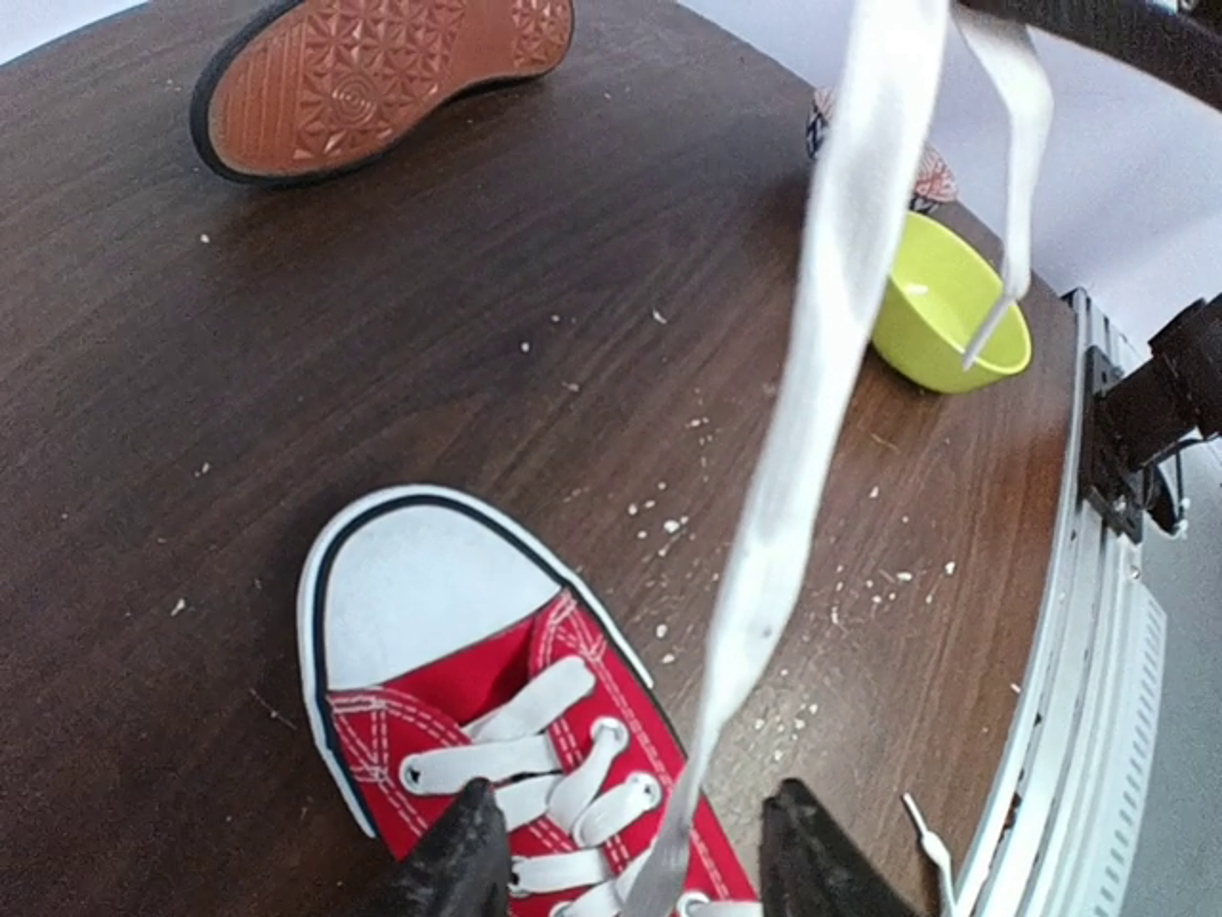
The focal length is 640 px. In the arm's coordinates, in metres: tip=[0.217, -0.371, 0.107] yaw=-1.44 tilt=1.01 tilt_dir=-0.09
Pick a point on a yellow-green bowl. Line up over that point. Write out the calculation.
Yellow-green bowl: pixel (944, 287)
Where the gripper would land: (565, 815)
Gap right in the image ≈ 0.219 m
Gap up in the image ≈ 0.276 m
Image right, in the arm's axes = (cos(yaw), sin(yaw)) = (cos(-1.44), sin(-1.44)) = (0.130, -0.991)
Image up, in the arm's axes = (-sin(yaw), cos(yaw)) = (0.991, 0.130)
Move = gap right × image right + gap up × image up = 0.219 × (0.130, -0.991) + 0.276 × (0.991, 0.130) = (0.302, -0.181) m
Goal = tip + move = (0.217, -0.371) + (0.302, -0.181) = (0.519, -0.552) m
Length of the move = √(0.302² + (-0.181)²) = 0.352 m
Lined up to begin with (within 0.02 m)? 0.352 ≥ 0.02, so no
